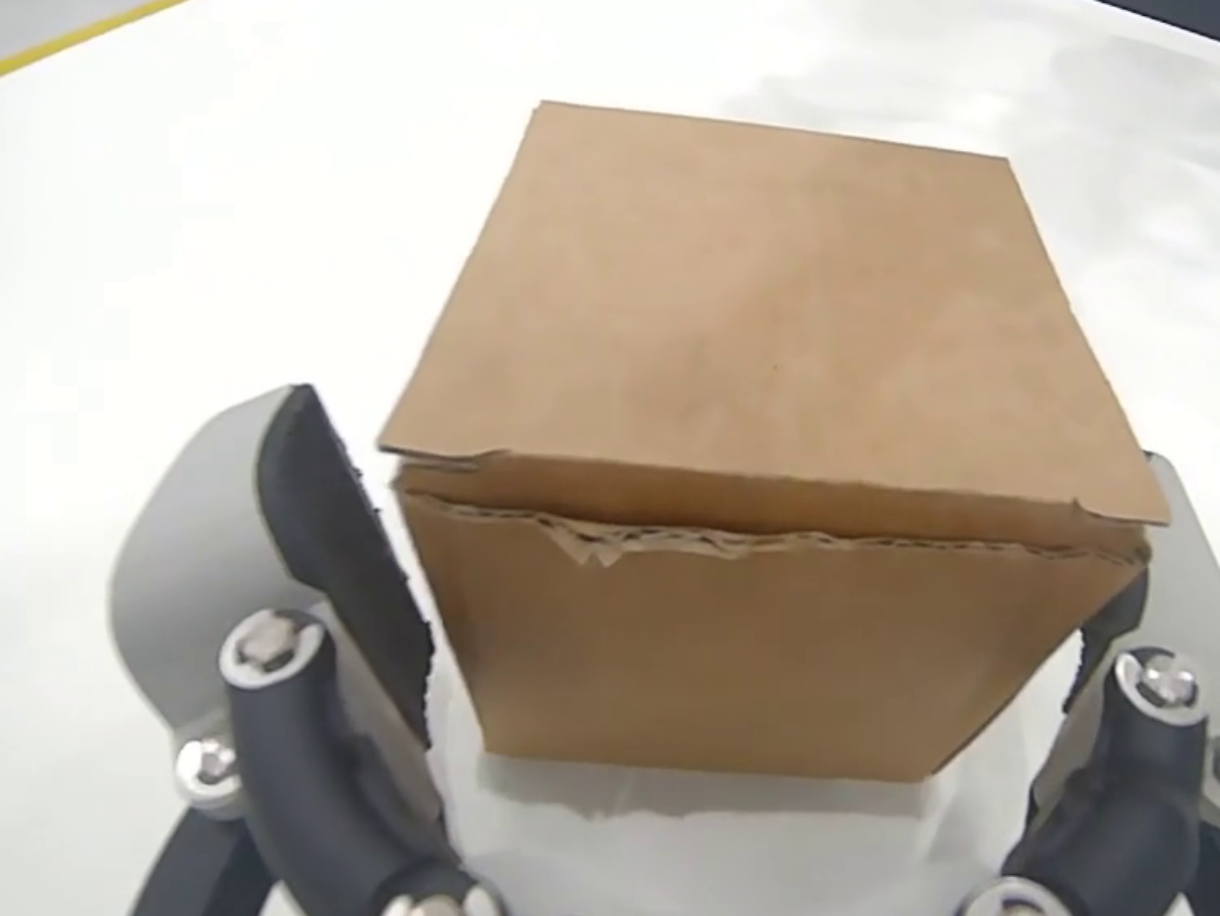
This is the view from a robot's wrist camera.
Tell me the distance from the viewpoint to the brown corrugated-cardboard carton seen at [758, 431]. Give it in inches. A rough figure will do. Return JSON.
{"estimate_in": 3}
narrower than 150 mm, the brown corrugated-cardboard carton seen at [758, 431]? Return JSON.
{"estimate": true}
